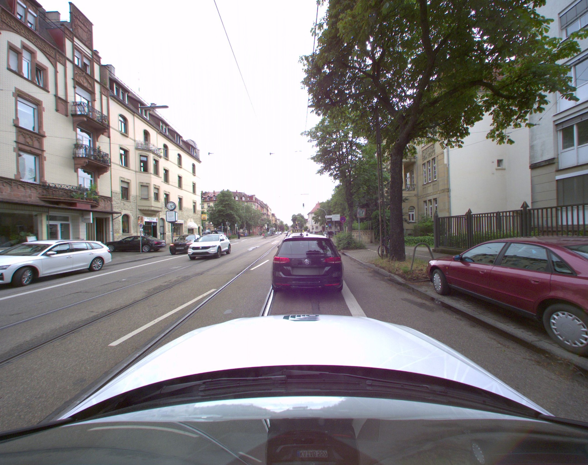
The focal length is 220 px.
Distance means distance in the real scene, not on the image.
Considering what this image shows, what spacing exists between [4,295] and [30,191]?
545 inches

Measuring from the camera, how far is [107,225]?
69.1 feet

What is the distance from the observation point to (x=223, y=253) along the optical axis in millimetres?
14708

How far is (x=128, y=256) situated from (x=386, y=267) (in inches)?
690

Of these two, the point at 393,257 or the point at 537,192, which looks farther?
the point at 537,192

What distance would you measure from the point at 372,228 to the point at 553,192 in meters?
14.2

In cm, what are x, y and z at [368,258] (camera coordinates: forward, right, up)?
(1213, 385, -146)

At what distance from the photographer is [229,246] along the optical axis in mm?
16232

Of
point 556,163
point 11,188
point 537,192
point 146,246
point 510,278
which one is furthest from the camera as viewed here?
point 146,246

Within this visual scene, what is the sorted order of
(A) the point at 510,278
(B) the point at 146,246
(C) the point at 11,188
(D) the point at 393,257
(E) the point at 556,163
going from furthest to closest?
1. (B) the point at 146,246
2. (C) the point at 11,188
3. (E) the point at 556,163
4. (D) the point at 393,257
5. (A) the point at 510,278

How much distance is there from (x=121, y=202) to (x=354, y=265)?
81.4 feet

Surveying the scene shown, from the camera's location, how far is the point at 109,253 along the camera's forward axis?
11.0 m

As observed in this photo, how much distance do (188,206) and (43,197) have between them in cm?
2219

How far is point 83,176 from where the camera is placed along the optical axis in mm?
18862

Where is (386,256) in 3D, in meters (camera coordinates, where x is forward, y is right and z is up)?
(10.09, 4.07, -1.16)

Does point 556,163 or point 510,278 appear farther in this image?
point 556,163

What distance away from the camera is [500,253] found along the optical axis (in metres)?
3.81

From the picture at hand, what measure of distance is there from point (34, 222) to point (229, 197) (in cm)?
4320

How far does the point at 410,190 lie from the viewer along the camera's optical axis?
25.0 meters

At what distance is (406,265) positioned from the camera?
26.5 feet

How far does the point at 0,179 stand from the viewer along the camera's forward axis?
43.6ft

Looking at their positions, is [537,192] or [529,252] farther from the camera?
[537,192]

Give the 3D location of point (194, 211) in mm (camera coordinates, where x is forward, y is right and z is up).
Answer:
(40209, -18930, 3499)
